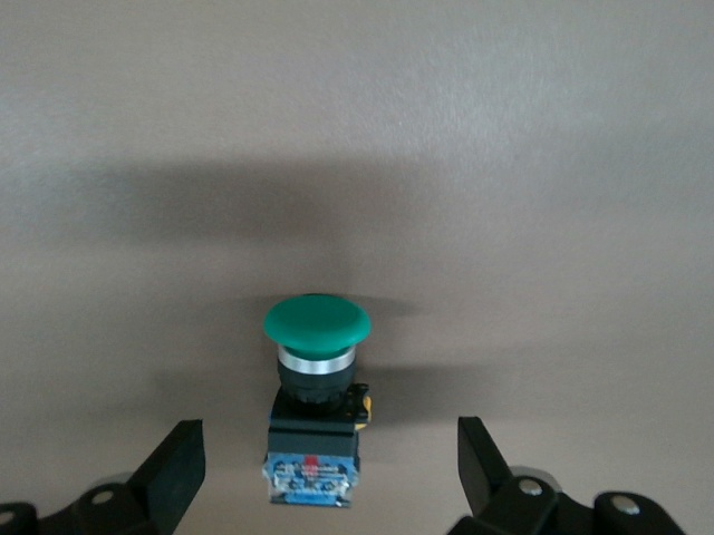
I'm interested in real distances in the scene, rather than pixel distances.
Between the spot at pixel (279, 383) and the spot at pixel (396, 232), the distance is 3 inches.
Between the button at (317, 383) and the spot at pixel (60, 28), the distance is 6 inches.
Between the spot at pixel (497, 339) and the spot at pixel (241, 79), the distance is 5 inches.
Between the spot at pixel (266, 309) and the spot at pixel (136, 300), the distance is 2 inches.
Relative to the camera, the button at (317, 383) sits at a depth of 6 inches.
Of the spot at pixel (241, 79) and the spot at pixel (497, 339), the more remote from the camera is the spot at pixel (497, 339).
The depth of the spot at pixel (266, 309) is 7 inches.
